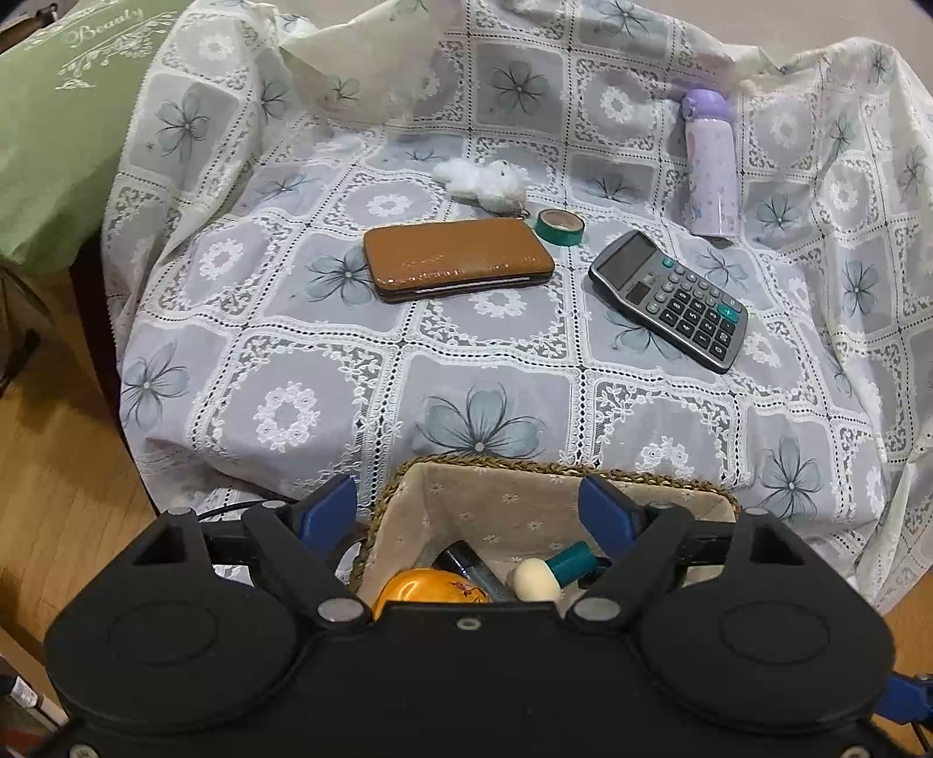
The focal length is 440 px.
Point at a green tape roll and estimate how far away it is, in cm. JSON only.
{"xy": [558, 226], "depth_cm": 38.5}
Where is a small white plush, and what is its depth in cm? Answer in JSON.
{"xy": [484, 181], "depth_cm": 39.4}
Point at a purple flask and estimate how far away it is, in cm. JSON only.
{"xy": [709, 164], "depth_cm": 40.1}
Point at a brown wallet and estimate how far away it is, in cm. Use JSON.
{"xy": [455, 260], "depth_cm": 32.4}
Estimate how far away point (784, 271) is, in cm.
40.8
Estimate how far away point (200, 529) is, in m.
0.08
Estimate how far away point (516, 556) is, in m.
0.28
